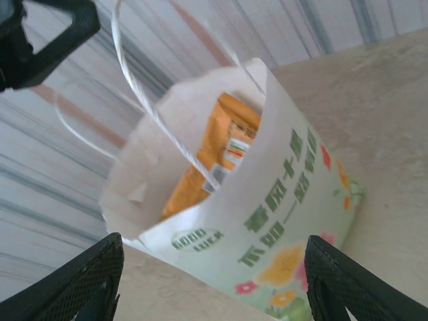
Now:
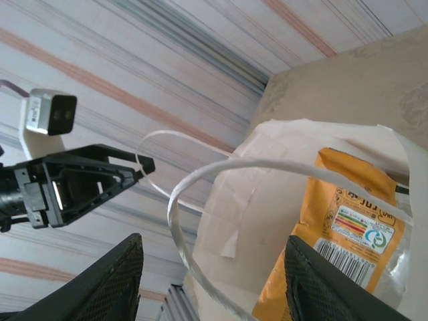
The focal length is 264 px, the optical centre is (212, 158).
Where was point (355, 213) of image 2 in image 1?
[240, 143]
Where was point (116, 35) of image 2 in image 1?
[30, 17]
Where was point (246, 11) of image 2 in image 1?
[168, 26]
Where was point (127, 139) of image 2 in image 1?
[27, 127]
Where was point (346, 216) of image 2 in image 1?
[234, 146]
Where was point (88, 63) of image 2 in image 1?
out of view
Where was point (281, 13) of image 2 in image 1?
[198, 33]
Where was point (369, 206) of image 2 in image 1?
[252, 137]
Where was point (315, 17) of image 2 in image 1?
[224, 41]
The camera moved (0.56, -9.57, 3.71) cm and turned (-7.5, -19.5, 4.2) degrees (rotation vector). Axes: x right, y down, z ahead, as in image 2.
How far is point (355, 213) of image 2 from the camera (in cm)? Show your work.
In image 1: (240, 143)
Lens distortion: small
With the camera's turn undone = (240, 143) rotated by (7.5, 19.5, -4.2) degrees = (337, 98)
Shift in y = 98 - 213 = -115 px
Pixels from centre = 98 - 158 = -60 px
Depth = (focal length * move down - pixels from centre * move ahead) / shift = (264 * (-9.57) - (-60) * 3.71) / (-115) = (-2526.48 - (-222.6)) / (-115) = -2303.88 / (-115) = 20.0 cm
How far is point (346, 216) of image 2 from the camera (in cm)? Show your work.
In image 1: (234, 146)
Lens distortion: small
With the camera's turn undone = (234, 146) rotated by (7.5, 19.5, -4.2) degrees = (330, 103)
Shift in y = 103 - 216 = -113 px
Pixels from centre = 103 - 158 = -55 px
Depth = (focal length * move down - pixels from centre * move ahead) / shift = (264 * (-9.57) - (-55) * 3.71) / (-113) = (-2526.48 - (-204.05)) / (-113) = -2322.43 / (-113) = 20.6 cm
